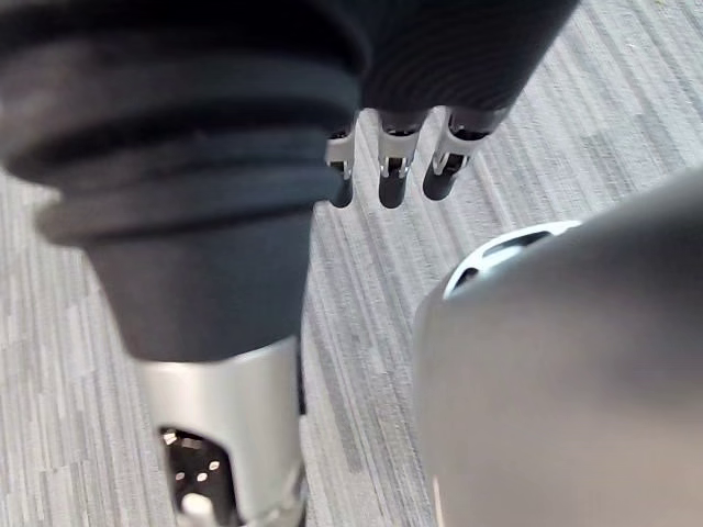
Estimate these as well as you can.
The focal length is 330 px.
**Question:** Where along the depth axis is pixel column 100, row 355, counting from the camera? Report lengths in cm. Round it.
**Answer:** Depth: 94 cm.

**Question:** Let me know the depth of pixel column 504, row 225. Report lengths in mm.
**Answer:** Depth: 559 mm.

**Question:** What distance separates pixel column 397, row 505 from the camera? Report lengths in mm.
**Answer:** Depth: 553 mm.

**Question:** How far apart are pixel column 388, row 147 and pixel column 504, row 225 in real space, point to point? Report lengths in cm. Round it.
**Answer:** Roughly 49 cm.

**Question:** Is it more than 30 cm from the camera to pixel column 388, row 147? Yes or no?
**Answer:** no

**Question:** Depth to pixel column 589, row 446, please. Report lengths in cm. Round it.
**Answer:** 11 cm from the camera.

